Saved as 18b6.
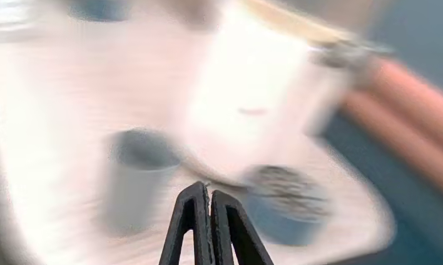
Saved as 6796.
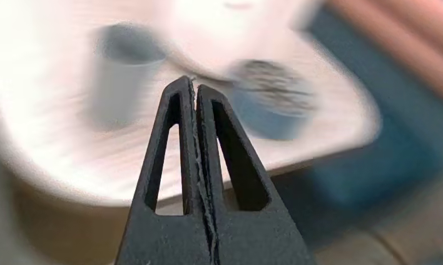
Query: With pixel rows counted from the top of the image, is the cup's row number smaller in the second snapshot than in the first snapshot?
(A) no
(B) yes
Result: (B) yes
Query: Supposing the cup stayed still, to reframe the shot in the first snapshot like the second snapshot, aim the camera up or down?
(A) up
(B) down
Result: (B) down
